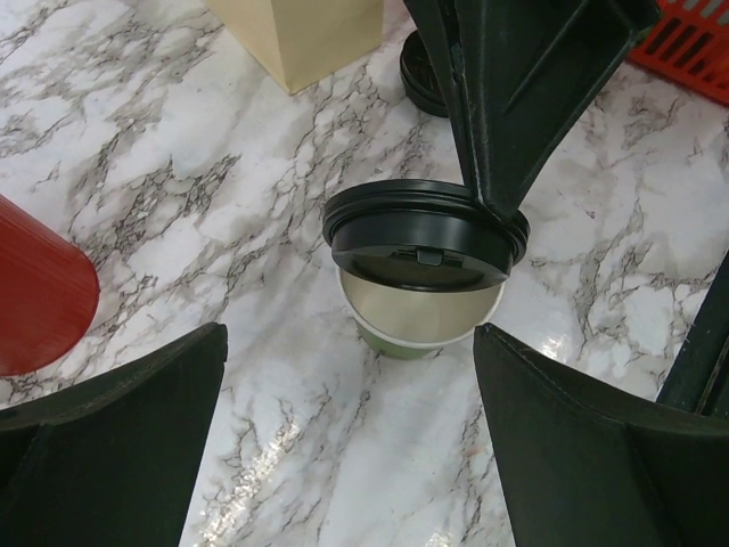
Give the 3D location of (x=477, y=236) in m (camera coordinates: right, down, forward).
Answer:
(0.040, -0.015, 0.162)

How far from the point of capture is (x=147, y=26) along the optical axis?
426mm

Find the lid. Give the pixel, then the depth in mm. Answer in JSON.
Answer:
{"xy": [424, 234], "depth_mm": 159}

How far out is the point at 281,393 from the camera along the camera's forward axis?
0.312 metres

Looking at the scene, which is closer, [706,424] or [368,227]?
[706,424]

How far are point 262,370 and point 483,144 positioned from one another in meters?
0.230

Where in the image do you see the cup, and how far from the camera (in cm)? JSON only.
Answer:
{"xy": [420, 325], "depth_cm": 22.5}

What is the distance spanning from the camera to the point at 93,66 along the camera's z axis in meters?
0.405

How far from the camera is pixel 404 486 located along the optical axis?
296 mm

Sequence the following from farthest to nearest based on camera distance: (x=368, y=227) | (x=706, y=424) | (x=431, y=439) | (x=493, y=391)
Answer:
(x=431, y=439)
(x=368, y=227)
(x=493, y=391)
(x=706, y=424)

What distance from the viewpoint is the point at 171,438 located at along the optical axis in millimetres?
109

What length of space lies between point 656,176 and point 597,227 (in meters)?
0.083

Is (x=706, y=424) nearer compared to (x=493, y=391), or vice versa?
(x=706, y=424)

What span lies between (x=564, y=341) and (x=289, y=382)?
20.6 cm

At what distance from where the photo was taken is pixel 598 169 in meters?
0.392

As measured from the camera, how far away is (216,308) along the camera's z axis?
0.332 m

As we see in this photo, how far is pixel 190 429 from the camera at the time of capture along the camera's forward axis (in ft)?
0.392

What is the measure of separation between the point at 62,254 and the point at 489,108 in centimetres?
29.0

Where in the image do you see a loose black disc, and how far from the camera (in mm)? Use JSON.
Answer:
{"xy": [420, 71], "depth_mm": 389}

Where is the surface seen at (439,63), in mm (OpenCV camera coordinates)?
(26, -80, 164)
